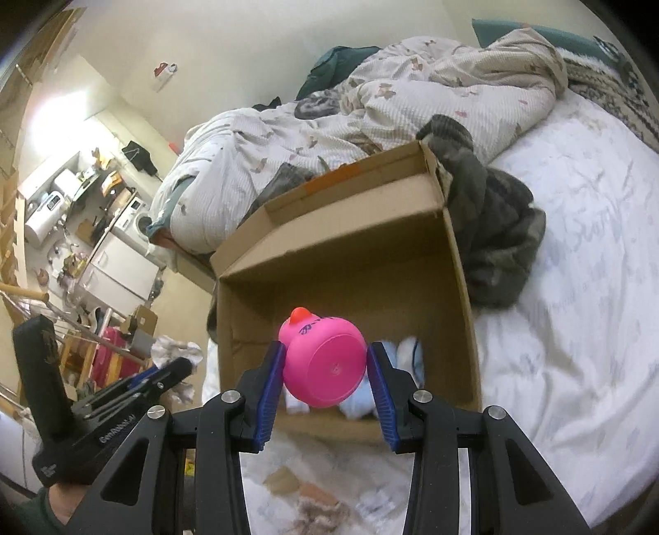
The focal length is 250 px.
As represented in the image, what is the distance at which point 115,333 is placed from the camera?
4.959ft

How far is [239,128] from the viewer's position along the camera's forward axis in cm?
70.4

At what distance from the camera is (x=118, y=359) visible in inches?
45.67

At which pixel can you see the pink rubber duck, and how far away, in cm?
(325, 362), 11.0 cm

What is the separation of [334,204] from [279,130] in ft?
1.88

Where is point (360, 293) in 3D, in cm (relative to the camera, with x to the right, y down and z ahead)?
(4.1, 1.0, 32.1)

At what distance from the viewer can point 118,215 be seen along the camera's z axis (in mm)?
2033

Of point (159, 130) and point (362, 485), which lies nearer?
point (362, 485)

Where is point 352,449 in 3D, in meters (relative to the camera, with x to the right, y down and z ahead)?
(0.030, 0.193, 0.253)

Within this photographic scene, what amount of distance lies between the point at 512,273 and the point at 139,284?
9.613 ft

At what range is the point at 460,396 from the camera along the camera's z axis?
22.4 cm

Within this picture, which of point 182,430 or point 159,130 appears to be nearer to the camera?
point 182,430

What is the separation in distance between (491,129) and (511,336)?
0.37 metres

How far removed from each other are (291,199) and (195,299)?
5.134 feet

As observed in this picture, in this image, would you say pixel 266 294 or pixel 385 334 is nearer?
pixel 385 334

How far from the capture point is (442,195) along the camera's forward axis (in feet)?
0.61

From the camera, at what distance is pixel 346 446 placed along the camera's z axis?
258 millimetres

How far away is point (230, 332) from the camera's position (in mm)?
309
